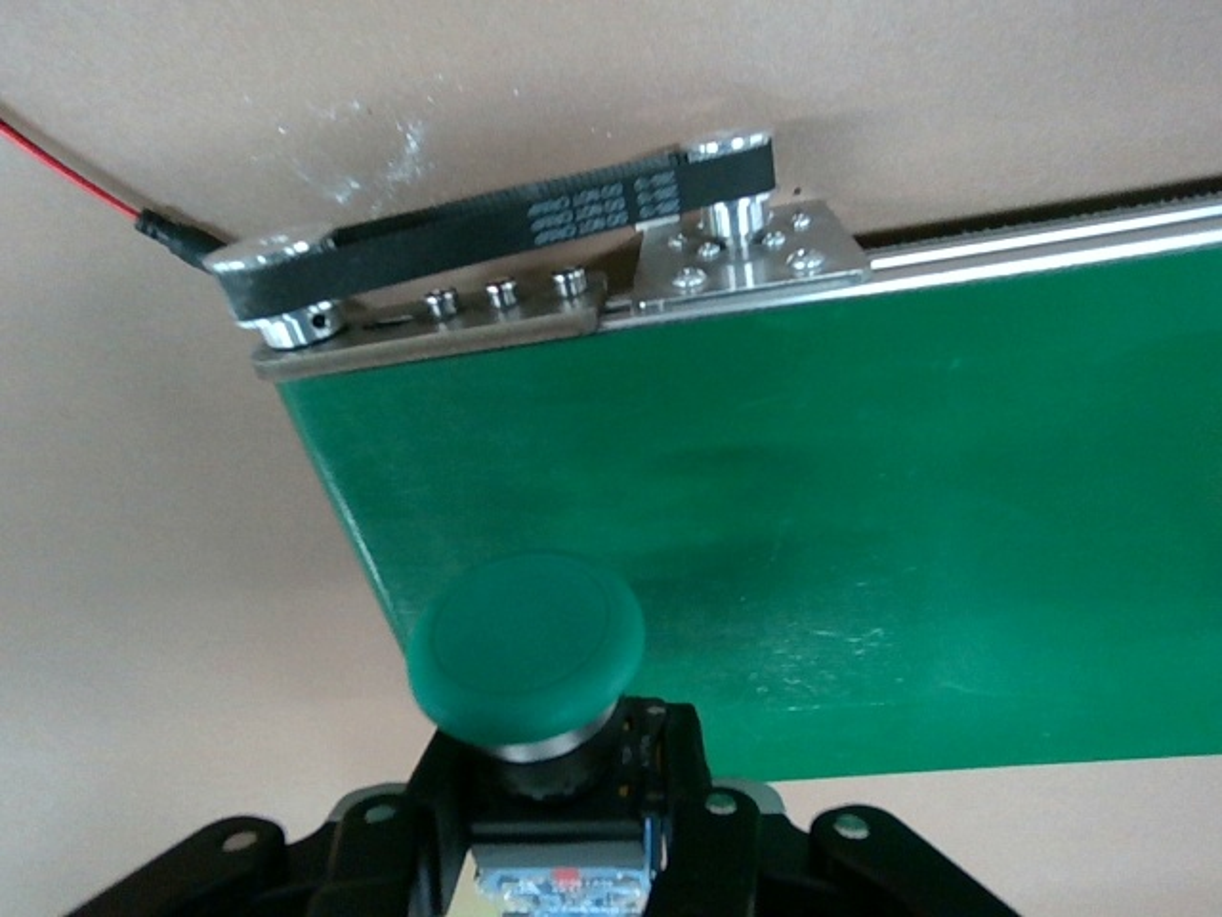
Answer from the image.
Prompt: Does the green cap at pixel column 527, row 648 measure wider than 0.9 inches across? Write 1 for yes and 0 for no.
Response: 1

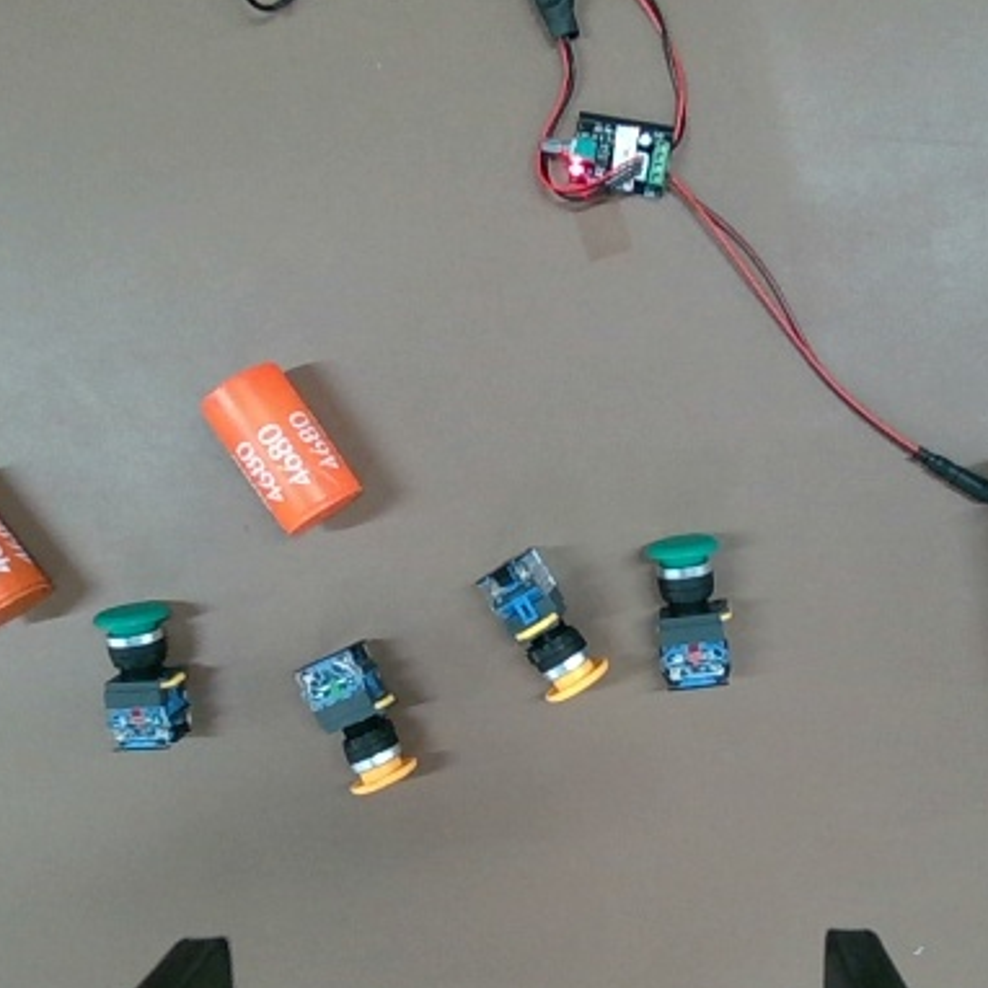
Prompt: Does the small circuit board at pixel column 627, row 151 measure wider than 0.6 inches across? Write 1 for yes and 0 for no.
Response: 1

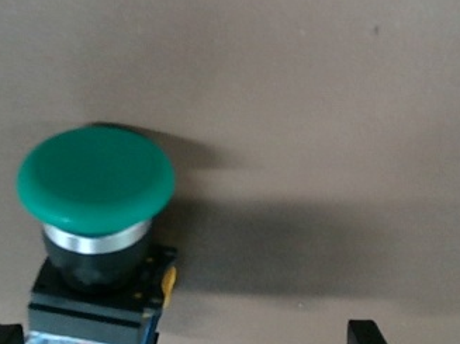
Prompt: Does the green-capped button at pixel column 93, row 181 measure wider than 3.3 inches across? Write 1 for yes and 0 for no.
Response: 0

